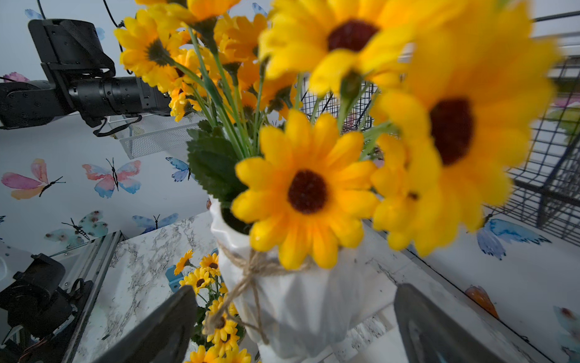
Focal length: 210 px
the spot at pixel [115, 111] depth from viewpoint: 13.3 in
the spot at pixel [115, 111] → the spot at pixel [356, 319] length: 16.8 in
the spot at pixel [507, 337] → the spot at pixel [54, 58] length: 32.0 in
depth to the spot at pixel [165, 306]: 3.2 in
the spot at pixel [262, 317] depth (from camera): 4.1 in
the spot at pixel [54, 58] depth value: 11.6 in
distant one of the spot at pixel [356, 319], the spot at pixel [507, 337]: The spot at pixel [507, 337]
